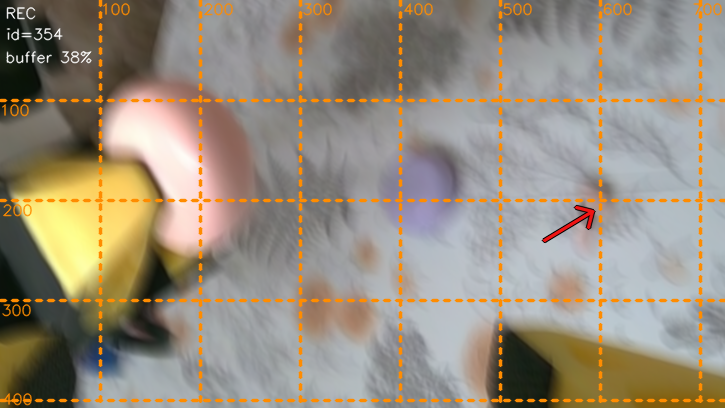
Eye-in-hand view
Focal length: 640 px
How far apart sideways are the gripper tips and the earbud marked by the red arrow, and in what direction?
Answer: It's 14.9 centimeters right.
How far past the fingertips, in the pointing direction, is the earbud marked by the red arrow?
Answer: Close to 18.2 centimeters.
